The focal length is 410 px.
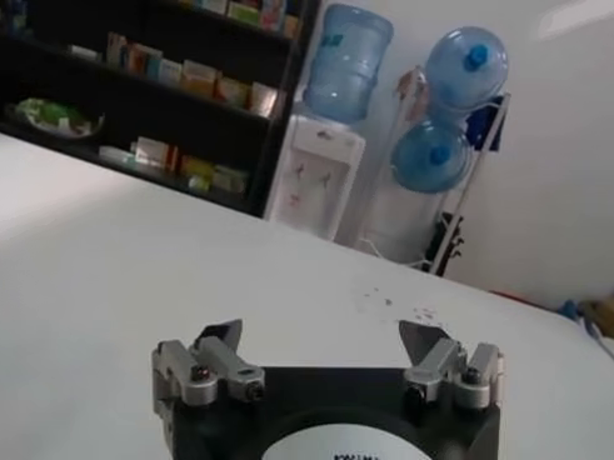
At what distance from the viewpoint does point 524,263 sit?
6.646 feet

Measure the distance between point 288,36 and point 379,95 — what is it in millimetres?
488

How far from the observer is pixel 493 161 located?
6.159 ft

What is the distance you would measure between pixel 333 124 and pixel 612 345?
3.887ft

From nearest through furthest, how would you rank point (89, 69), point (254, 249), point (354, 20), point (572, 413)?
point (572, 413) → point (254, 249) → point (354, 20) → point (89, 69)

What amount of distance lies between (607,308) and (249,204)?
1.71m

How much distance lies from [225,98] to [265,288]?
1487 mm

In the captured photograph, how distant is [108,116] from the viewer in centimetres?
193.6

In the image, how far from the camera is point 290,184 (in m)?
1.61

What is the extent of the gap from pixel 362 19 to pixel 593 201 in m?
1.37

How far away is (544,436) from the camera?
1.241 ft

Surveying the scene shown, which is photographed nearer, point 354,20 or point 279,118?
point 354,20

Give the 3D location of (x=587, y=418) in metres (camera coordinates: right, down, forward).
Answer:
(0.293, 0.197, 0.427)

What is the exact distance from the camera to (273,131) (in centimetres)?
166.6

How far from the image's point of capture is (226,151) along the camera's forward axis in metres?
1.93

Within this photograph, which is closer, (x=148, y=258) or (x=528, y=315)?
(x=148, y=258)

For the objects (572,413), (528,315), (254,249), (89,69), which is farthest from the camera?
(89,69)

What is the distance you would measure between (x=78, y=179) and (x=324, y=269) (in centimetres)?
39.3

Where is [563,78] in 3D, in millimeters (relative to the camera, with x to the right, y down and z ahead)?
(1088, -645, 1739)

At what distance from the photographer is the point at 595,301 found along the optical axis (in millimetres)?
2052

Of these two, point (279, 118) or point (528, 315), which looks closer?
point (528, 315)

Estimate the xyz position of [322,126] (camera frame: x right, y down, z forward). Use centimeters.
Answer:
(5.5, -38.4, 152.7)

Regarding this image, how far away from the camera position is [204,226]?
586 millimetres
